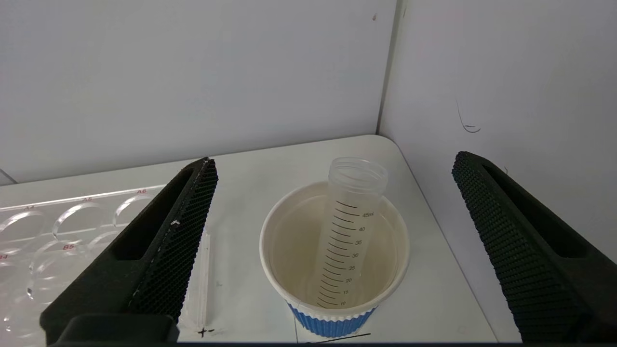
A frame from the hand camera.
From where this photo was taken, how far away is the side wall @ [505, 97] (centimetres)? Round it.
It's 17 centimeters away.
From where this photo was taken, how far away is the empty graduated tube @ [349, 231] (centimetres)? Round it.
It's 17 centimeters away.
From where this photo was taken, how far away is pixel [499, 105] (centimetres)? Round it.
It's 17 centimeters away.
